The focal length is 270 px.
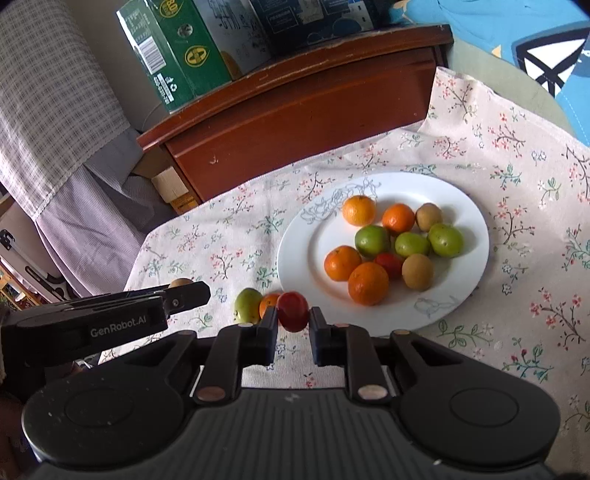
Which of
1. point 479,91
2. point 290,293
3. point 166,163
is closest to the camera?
point 290,293

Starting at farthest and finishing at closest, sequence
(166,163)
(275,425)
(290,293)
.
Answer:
(166,163) > (290,293) > (275,425)

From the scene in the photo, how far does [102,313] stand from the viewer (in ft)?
0.308

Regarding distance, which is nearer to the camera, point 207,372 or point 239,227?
point 207,372

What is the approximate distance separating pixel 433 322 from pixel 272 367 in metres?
0.127

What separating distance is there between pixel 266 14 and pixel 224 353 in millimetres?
633

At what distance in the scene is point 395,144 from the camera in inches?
13.77

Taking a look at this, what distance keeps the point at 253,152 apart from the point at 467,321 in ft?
1.147

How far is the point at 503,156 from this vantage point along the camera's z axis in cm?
23.5

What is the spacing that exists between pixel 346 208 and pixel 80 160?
55.5 cm

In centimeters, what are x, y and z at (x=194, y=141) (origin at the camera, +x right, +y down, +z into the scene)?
(-14.4, -15.9, 37.0)

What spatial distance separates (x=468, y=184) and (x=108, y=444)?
0.336m

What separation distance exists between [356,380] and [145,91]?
0.869 metres

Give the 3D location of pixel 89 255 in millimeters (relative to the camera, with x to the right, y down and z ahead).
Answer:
(-485, 17, 530)

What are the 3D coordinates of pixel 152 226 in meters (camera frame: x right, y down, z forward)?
(-0.329, -0.053, 0.589)

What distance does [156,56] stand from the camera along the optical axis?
26.9cm

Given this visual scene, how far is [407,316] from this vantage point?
18.0 centimetres

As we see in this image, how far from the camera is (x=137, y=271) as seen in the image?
39.7cm

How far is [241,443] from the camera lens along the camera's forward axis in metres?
0.041

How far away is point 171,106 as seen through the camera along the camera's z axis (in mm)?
325

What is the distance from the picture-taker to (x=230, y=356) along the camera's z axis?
0.074 m

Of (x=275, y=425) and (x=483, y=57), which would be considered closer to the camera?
(x=275, y=425)
